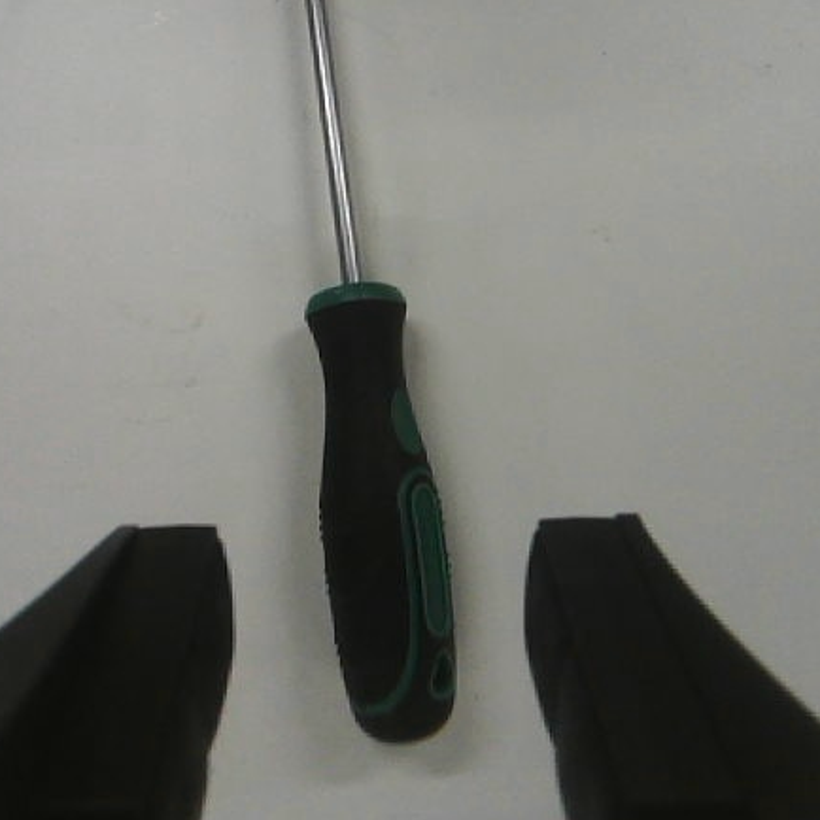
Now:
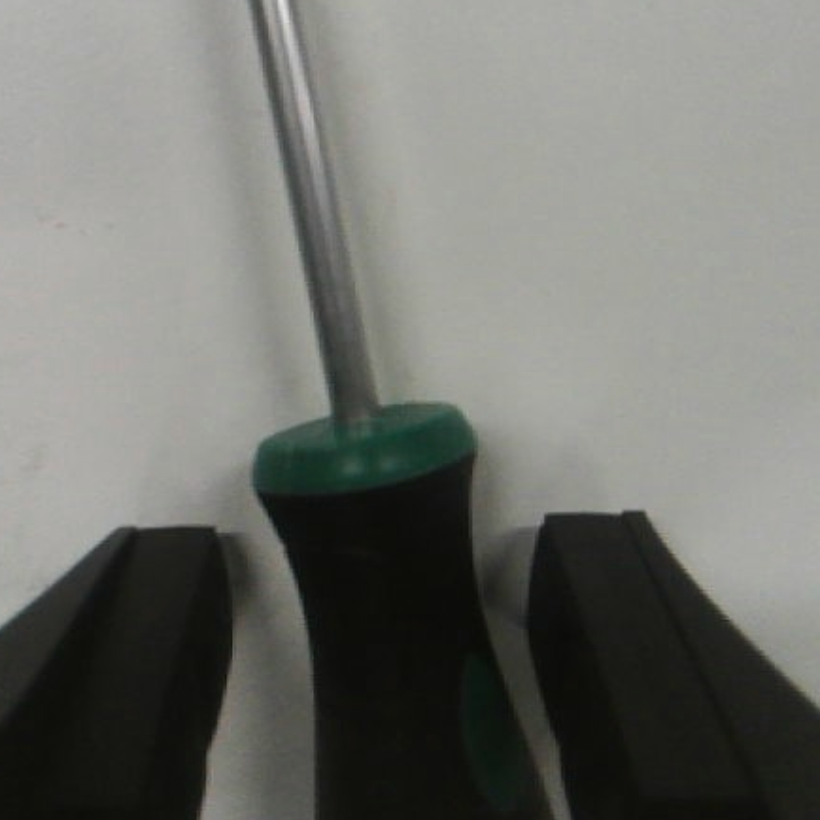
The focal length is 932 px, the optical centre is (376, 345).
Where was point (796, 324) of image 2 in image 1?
[582, 283]
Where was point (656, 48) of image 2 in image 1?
[516, 154]
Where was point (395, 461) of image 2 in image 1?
[384, 302]
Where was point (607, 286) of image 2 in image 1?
[491, 260]
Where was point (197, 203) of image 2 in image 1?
[296, 209]
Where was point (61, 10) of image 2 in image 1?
[243, 121]
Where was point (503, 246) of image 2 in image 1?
[442, 238]
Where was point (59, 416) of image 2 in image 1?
[217, 306]
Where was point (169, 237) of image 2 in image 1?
[281, 224]
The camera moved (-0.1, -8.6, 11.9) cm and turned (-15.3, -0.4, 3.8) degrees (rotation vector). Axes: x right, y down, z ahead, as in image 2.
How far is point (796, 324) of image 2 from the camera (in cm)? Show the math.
Same point in image 1: (582, 283)
Lens distortion: small
Corrected for the turn = (582, 283) rotated by (15.3, 0.4, -3.8) degrees = (588, 7)
Parallax in y = 7 − 324 = -317 px
Pixels from centre = 7 − 345 = -338 px
Depth = (focal length × move down − pixels from centre × move ahead) / parallax = (932 × (-8.6) − (-338) × 11.9) / (-317) = (-8015.2 − (-4022.2)) / (-317) = -3993 / (-317) = 12.6 cm
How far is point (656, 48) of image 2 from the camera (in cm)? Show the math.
Same point in image 1: (516, 154)
Lens distortion: small
Corrected for the turn = (516, 154) rotated by (15.3, 0.4, -3.8) degrees = (514, -138)
Parallax in y = -138 − 48 = -186 px
Pixels from centre = -138 − 345 = -483 px
Depth = (focal length × move down − pixels from centre × move ahead) / parallax = (932 × (-8.6) − (-483) × 11.9) / (-186) = (-8015.2 − (-5747.7)) / (-186) = -2267.5 / (-186) = 12.2 cm
